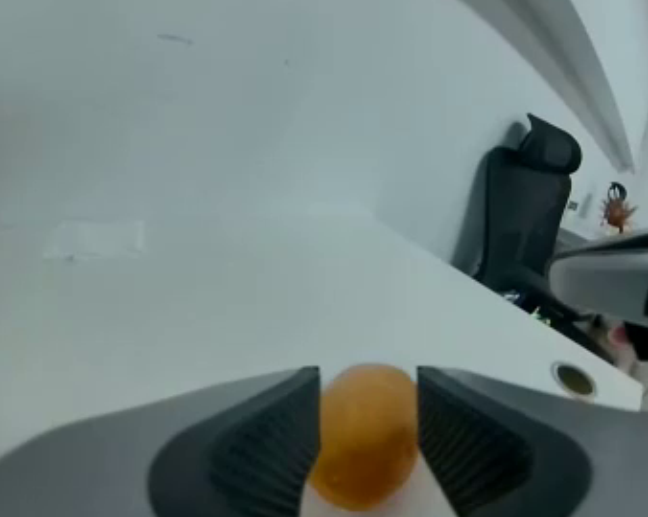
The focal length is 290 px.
Is it the point at <305, 387> or the point at <342, 127> that's closer to the camera?
=> The point at <305, 387>
Need to know the nearer one: the point at <162, 92> or the point at <451, 452>.
=> The point at <451, 452>
Of the two, the point at <545, 347> and the point at <140, 173>, which is closest to the camera?
=> The point at <545, 347>
